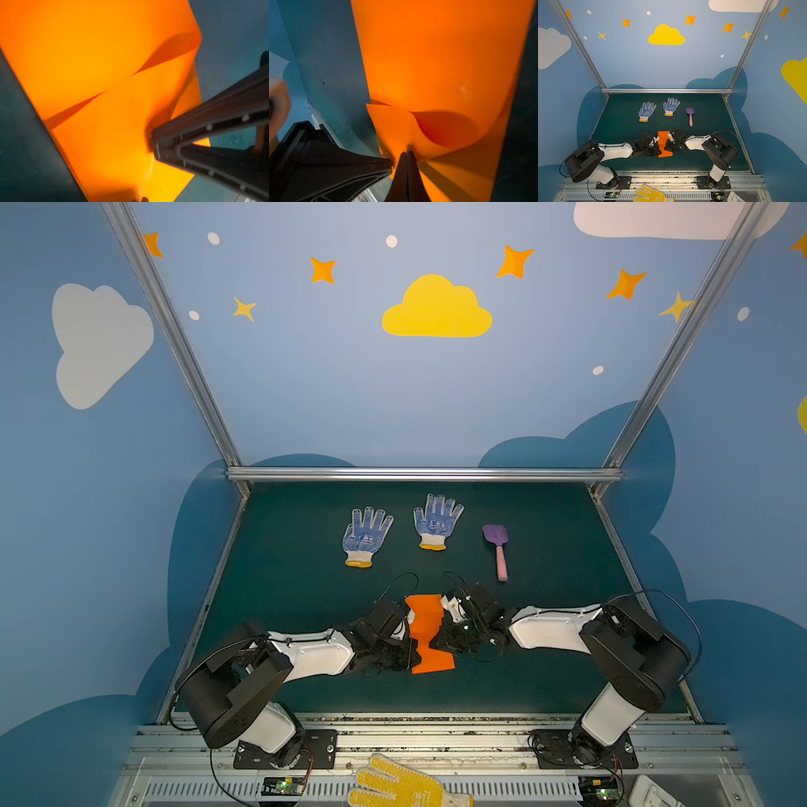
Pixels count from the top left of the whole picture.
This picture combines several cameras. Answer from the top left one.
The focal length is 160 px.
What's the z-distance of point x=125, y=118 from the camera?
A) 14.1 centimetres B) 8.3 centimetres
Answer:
B
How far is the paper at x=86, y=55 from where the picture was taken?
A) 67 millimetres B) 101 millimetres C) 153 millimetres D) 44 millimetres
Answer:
A
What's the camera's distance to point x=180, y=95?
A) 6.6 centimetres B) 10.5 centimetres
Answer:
B
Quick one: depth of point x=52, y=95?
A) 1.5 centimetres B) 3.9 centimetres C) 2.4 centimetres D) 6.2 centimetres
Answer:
D
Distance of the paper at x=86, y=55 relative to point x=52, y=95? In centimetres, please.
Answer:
2.0 centimetres
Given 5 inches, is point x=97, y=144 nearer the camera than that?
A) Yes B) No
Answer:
A
